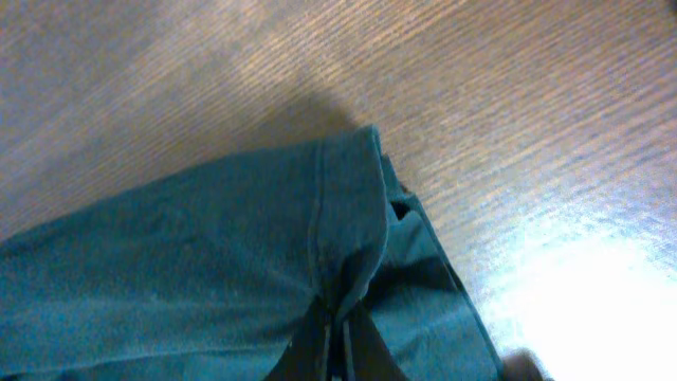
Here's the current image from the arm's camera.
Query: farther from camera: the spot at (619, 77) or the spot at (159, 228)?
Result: The spot at (159, 228).
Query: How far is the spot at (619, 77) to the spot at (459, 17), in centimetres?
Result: About 7.7 centimetres.
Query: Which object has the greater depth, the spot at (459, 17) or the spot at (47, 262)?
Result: The spot at (47, 262).
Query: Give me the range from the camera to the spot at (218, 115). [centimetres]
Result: About 18.1 centimetres.
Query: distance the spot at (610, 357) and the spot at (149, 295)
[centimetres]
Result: About 23.6 centimetres.
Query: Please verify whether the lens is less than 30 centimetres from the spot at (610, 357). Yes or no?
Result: Yes.
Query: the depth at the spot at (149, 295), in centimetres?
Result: About 18.9 centimetres.
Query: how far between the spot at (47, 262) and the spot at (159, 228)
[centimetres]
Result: About 7.5 centimetres.
